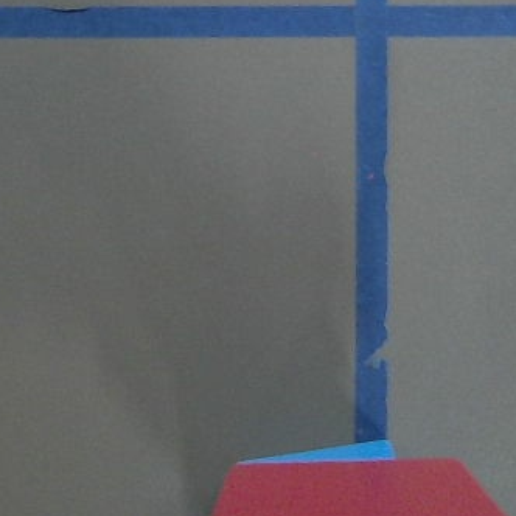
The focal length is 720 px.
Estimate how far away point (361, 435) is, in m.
0.224
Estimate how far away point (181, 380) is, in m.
0.225
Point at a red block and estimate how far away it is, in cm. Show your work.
Pixel: (372, 498)
Opposite edges: (219, 498), (490, 498)
Span in pixels = 490 - 219 = 271 px
Real span ≈ 5.7 cm
Distance from the camera = focal length · real span / span in pixels = 720 · 5.7 / 271 = 15.1 cm
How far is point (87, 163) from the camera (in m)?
0.228
